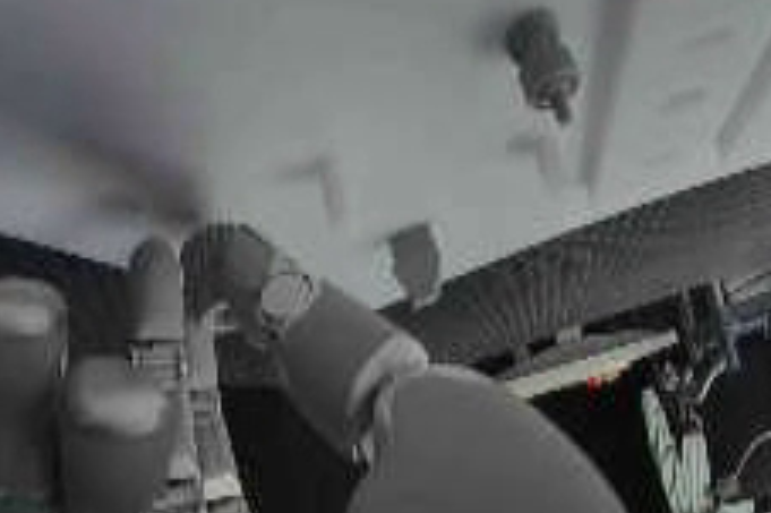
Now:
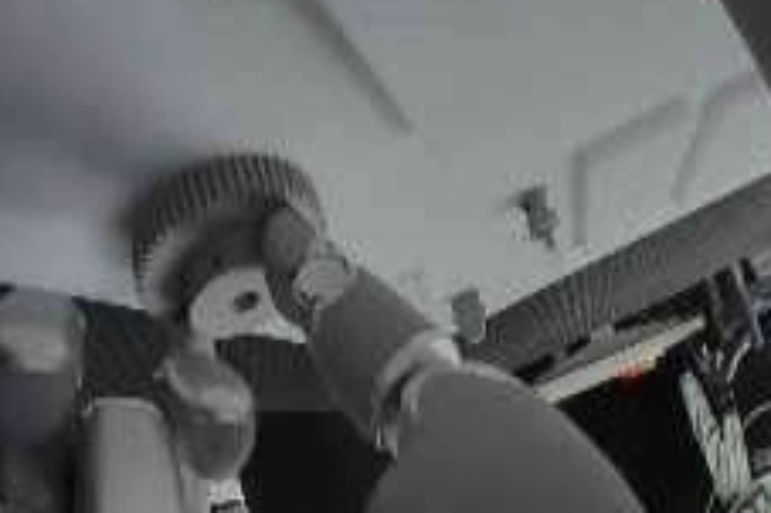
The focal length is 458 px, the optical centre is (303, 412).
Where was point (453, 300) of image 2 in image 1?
[392, 239]
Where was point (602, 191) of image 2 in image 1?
[644, 71]
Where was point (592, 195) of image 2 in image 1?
[628, 71]
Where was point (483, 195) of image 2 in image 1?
[438, 9]
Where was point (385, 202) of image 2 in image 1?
out of view
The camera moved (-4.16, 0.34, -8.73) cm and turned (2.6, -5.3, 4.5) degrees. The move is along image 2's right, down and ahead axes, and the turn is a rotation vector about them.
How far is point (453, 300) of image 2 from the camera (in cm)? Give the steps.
Same point in image 1: (392, 239)
Lens distortion: too large to triangulate
Depth ≈ 26.8 cm
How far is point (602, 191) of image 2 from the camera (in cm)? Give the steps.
Same point in image 1: (644, 71)
Lens distortion: too large to triangulate
Depth ≈ 17.1 cm
